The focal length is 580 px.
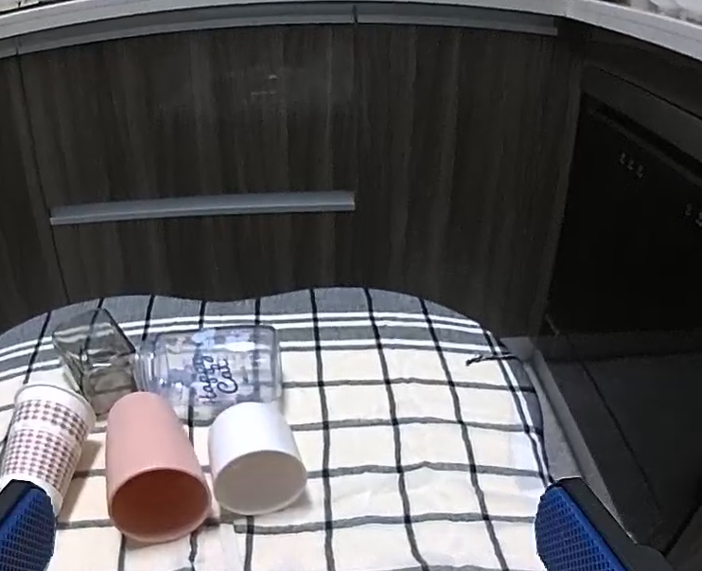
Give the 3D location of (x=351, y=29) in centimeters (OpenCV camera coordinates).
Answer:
(0.8, -42.1, 89.7)

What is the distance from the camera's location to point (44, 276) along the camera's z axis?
1.070 meters

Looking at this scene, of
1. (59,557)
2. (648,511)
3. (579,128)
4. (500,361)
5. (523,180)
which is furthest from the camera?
(523,180)

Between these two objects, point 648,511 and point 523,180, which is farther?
point 523,180

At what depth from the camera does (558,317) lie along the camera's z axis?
1110 mm

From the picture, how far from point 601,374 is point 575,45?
571 mm

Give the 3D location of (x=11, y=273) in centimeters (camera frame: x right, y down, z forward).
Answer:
(-69.6, -3.3, 105.7)

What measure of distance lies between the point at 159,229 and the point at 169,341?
0.626 m

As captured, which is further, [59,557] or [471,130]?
[471,130]

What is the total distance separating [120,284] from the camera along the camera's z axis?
109.8cm

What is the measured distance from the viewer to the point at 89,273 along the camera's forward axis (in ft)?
3.535

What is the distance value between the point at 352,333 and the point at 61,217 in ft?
2.337

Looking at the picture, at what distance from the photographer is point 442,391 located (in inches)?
20.67

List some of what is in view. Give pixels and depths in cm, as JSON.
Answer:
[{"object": "table", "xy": [513, 367], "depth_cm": 55.9}]

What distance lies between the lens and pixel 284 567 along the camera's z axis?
365 mm

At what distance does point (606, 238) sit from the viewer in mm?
903

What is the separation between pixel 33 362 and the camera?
1.778 feet

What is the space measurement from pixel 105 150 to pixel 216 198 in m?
0.223
